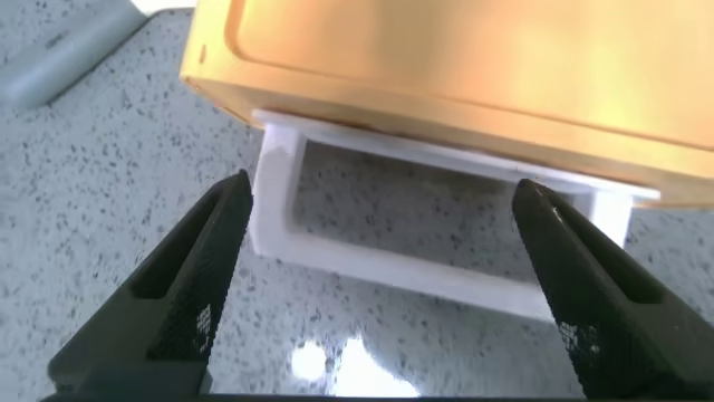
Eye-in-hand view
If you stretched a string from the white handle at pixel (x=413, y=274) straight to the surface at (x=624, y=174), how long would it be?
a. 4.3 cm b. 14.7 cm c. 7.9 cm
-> c
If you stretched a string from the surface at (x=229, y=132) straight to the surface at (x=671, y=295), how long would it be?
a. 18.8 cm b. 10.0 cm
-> a
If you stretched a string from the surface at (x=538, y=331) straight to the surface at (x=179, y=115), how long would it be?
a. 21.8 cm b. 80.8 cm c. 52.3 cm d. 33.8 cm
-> a
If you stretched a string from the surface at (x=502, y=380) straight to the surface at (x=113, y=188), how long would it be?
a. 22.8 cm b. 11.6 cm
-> a
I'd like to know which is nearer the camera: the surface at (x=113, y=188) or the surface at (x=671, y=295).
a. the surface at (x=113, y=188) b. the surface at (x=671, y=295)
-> b
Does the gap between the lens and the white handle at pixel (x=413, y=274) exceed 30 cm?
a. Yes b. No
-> b
